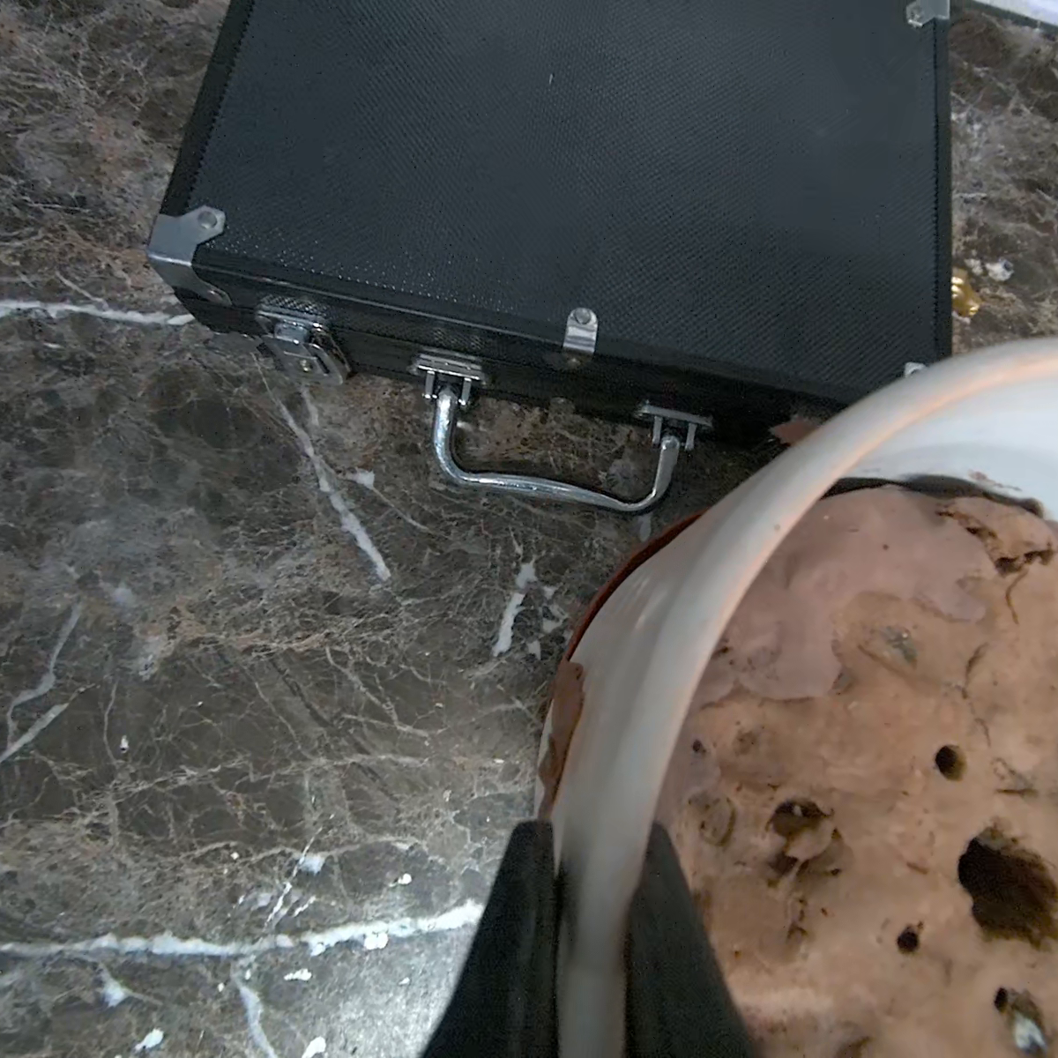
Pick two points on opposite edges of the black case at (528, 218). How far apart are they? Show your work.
Physical size: about 29.9 cm
Opposite edges: (160, 218), (948, 218)
Apparent size = 948 - 160 = 788 px
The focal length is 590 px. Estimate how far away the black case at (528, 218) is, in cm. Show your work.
Depth = focal length * physical size / apparent size = 590 * 29.9 / 788 = 22.4 cm
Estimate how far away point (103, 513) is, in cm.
23.4
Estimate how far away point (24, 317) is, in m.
0.245
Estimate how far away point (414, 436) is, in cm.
25.9
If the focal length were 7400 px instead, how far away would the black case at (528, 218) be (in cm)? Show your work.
Depth = focal length * physical size / apparent size = 7400 * 29.9 / 788 = 280.8 cm
